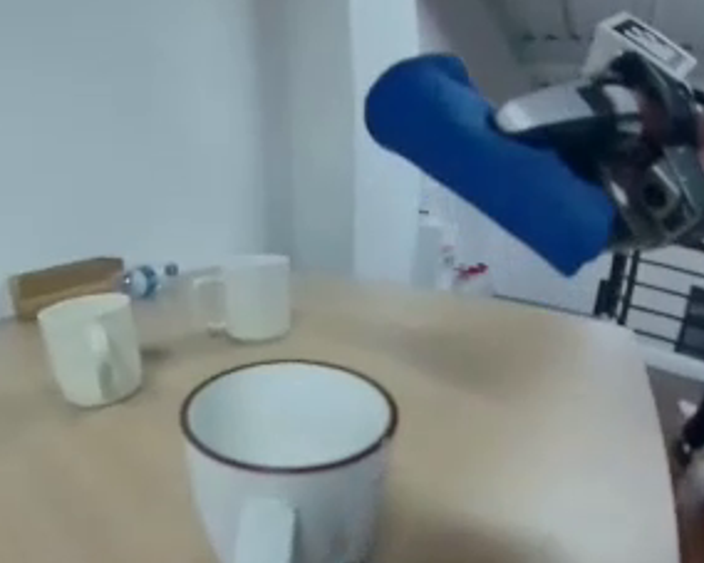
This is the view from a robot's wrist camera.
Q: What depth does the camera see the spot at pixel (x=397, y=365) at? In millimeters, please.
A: Around 395 millimeters
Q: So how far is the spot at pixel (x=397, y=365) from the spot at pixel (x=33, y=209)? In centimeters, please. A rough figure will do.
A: Around 75 centimeters
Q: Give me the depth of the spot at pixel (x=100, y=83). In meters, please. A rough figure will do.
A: Around 0.71 meters
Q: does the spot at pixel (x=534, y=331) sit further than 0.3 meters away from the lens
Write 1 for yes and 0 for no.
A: 1
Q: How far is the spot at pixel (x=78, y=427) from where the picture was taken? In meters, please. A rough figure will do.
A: Around 0.23 meters
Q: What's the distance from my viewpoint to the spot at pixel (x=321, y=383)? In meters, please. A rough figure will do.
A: Around 0.15 meters
